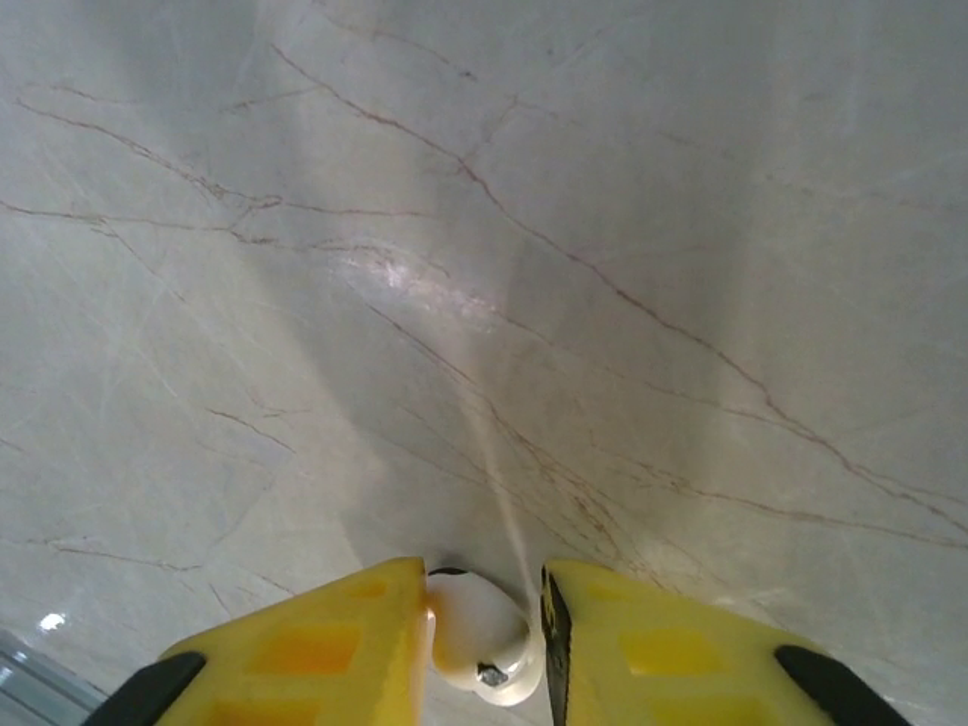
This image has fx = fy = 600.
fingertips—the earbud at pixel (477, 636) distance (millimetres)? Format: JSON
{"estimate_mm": 8}
